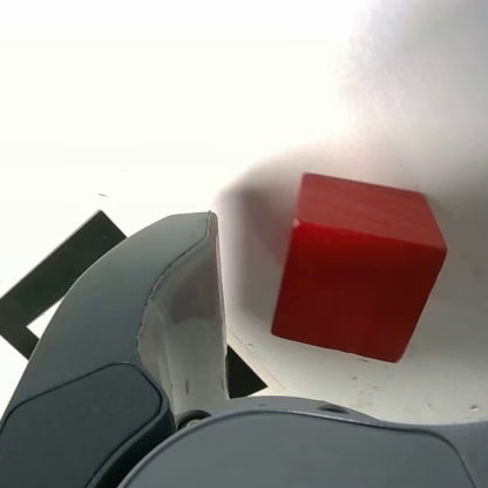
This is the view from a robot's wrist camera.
I'd like to know the width of the red solid-coloured cube at (x=367, y=252). (in centimeters) Just the number.
3.8
